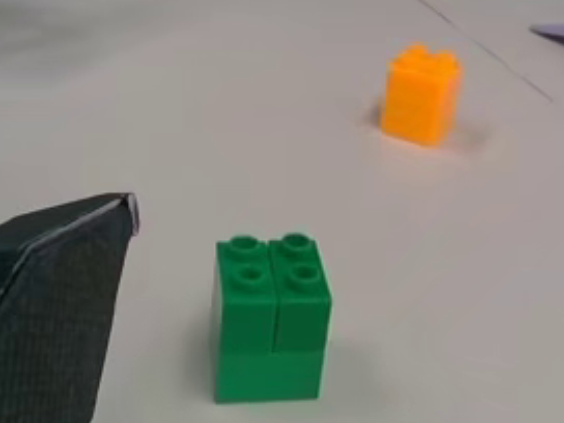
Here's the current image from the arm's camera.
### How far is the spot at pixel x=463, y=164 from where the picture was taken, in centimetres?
Its depth is about 40.0 cm.

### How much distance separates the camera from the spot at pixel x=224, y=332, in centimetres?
Estimated at 23.1 cm.

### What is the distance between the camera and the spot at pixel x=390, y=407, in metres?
0.249 m, roughly.

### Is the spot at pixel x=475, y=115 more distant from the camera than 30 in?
nope

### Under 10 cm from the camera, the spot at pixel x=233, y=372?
nope

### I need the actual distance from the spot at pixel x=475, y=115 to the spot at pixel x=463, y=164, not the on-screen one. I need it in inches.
Approximately 2.5 in.

